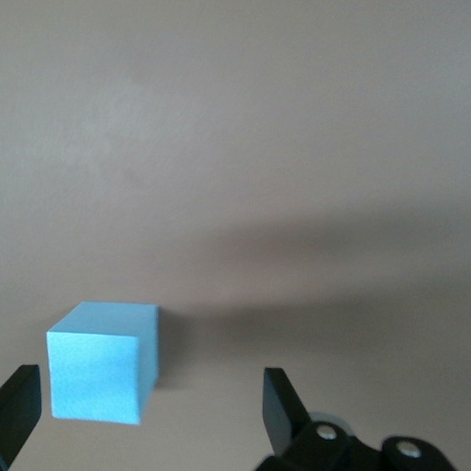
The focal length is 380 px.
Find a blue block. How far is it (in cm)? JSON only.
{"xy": [101, 363], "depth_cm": 22.4}
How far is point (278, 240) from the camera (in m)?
0.274
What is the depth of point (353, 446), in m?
0.102
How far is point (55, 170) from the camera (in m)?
0.287
